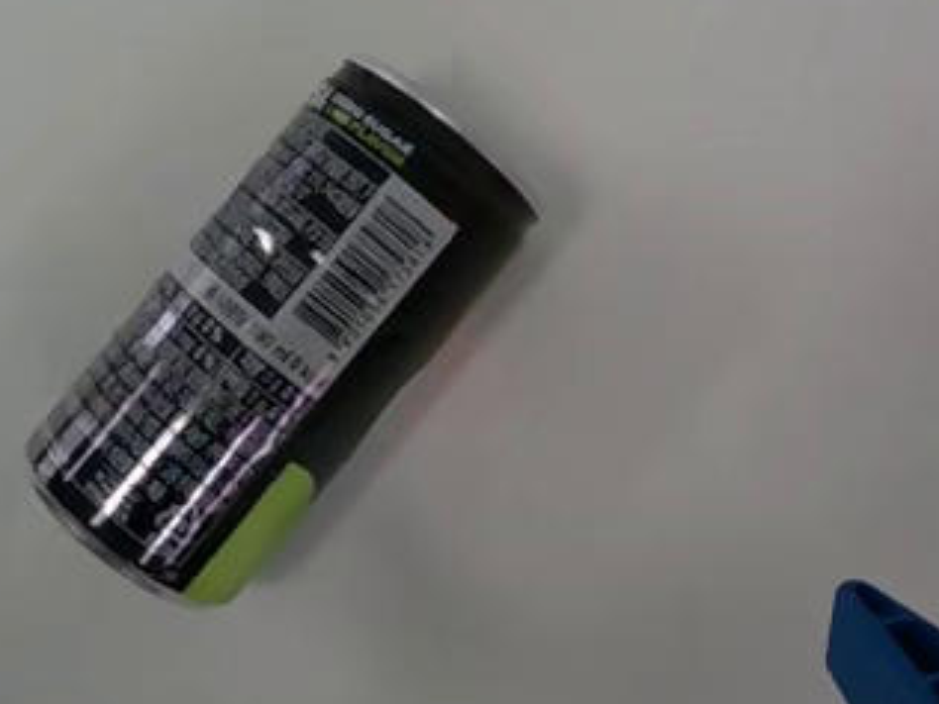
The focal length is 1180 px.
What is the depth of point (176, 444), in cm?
21.4
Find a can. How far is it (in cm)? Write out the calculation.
Position in the image: (277, 340)
Opposite edges: (102, 557), (454, 123)
Size in the image = √((454 − 102)² + (557 − 123)²) = 559 px
Physical size ≈ 10.3 cm
Distance = focal length × physical size ÷ size in the image = 1180 × 10.3 ÷ 559 = 21.7 cm
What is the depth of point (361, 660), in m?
0.251
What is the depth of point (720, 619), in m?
0.239
